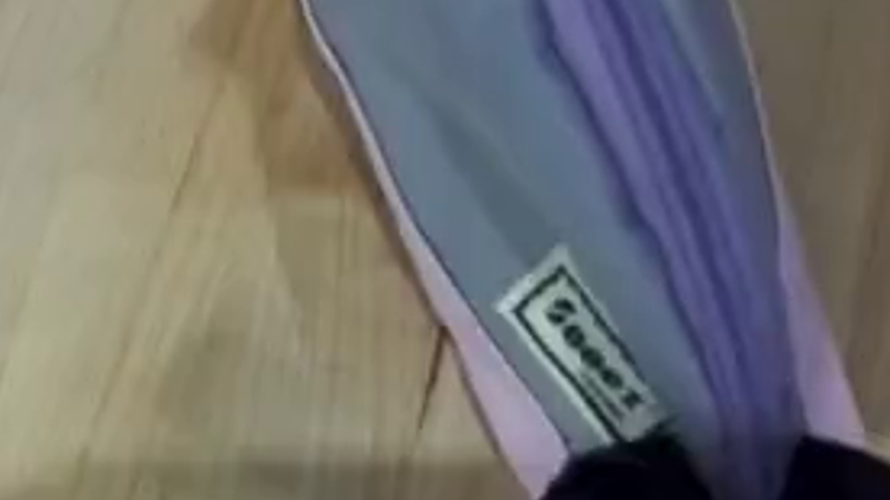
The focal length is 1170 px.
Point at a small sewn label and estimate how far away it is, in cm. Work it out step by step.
Pixel: (549, 304)
Edges: (526, 274), (653, 428)
Apparent span = √((653 - 526)² + (428 - 274)²) = 200 px
True span ≈ 3.3 cm
Depth = focal length × true span / apparent span = 1170 × 3.3 / 200 = 19.3 cm
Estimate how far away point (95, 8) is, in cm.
27.7
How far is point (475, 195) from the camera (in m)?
0.20
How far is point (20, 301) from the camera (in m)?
0.26
